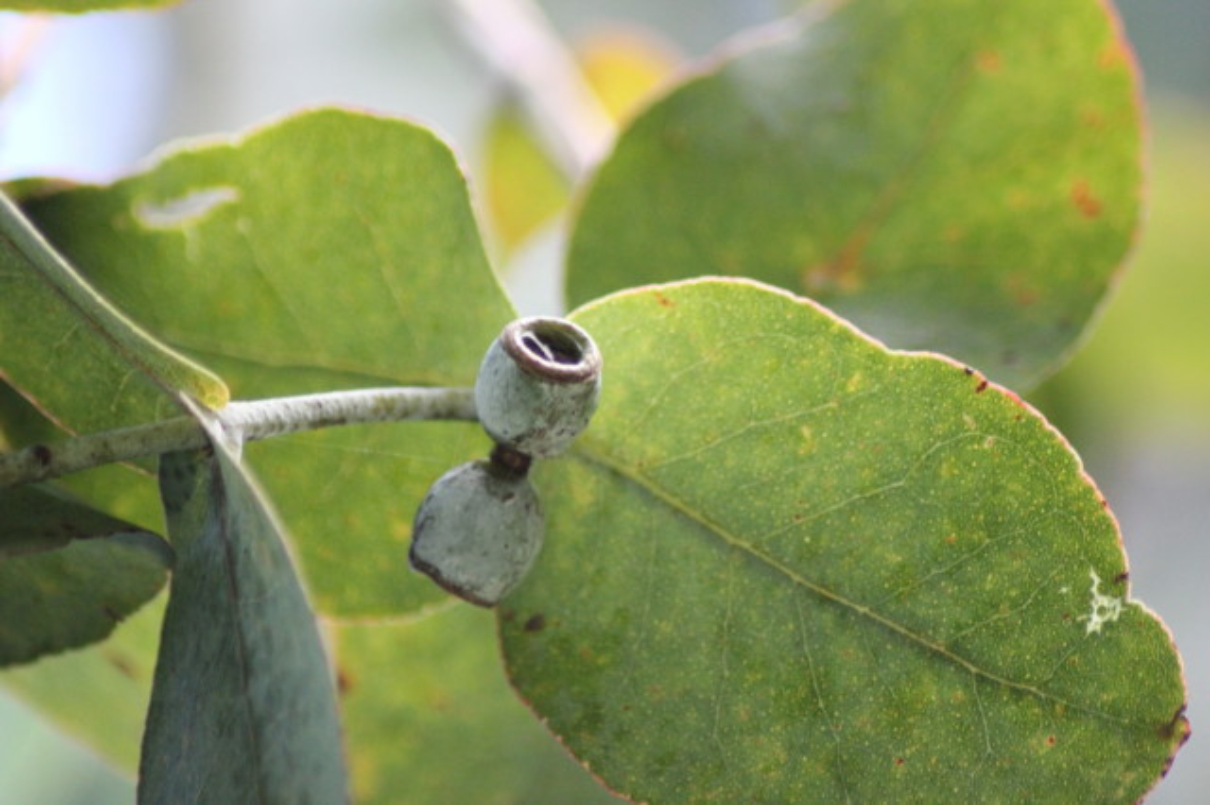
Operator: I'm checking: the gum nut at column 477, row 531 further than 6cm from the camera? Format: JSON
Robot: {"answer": true}
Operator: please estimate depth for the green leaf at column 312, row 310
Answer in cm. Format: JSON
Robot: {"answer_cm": 15.7}
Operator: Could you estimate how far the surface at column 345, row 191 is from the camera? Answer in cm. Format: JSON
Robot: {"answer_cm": 15.6}
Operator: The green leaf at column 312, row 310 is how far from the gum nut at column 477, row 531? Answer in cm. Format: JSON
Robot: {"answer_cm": 2.7}
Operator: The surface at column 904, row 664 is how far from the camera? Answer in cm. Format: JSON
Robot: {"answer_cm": 13.9}
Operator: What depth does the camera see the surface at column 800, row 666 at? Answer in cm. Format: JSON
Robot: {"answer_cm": 14.1}
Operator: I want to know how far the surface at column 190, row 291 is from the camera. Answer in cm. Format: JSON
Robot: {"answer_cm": 15.9}
